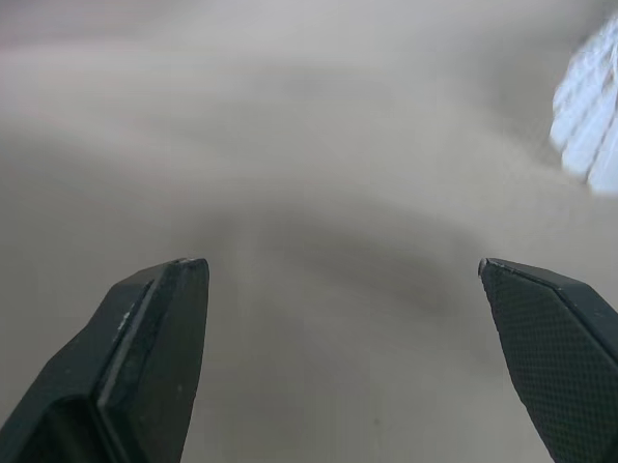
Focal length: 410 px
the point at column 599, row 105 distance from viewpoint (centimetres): 13.8
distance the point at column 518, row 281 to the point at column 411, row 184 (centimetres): 5.9
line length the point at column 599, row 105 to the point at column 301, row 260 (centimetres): 11.5
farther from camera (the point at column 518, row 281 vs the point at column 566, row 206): point at column 566, row 206
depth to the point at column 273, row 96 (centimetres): 16.7
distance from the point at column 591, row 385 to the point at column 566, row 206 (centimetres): 7.8
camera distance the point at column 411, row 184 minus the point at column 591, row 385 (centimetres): 7.1
